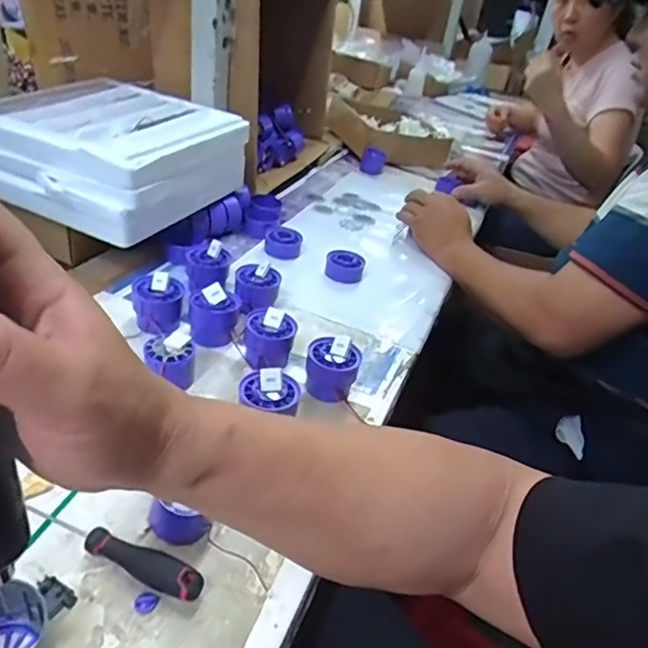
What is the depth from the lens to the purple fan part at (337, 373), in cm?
56.9
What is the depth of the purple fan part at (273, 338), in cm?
59.3
